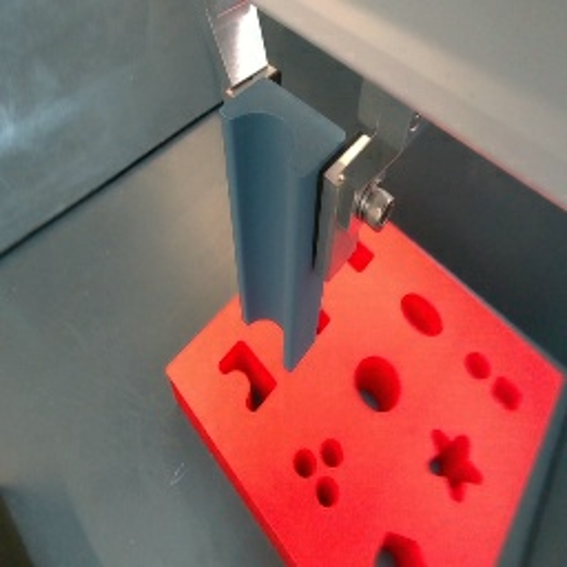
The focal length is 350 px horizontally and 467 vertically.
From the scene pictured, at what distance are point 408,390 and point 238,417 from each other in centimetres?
13.3

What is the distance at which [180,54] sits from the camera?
1.513 ft

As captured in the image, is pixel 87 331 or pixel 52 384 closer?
pixel 52 384

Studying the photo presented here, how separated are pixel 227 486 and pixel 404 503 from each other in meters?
0.135

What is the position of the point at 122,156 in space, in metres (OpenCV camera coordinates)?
(-0.190, -0.118, 0.424)

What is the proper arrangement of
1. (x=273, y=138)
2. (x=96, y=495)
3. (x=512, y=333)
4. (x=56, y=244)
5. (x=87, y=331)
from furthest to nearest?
(x=56, y=244) → (x=87, y=331) → (x=512, y=333) → (x=96, y=495) → (x=273, y=138)

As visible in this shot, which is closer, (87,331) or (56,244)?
(87,331)

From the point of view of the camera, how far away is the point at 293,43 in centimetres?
40.1

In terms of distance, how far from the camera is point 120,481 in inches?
10.83

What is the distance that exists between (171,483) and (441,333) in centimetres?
24.3

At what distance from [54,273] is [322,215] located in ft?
1.141

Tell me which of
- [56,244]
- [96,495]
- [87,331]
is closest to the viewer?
[96,495]

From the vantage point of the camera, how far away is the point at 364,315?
29.7 centimetres

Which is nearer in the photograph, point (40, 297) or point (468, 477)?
point (468, 477)

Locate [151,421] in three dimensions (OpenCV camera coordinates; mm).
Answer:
(-108, 90, 297)

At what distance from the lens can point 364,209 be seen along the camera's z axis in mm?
110

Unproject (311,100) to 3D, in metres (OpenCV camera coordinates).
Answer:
(0.042, -0.167, 0.419)

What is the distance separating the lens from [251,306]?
17.6 cm

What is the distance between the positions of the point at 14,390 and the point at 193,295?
6.60 inches

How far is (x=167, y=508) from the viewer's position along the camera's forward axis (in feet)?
0.882

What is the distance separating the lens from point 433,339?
291 mm

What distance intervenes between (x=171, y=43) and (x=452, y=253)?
40.4cm

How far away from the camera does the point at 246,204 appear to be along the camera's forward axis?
0.137 m
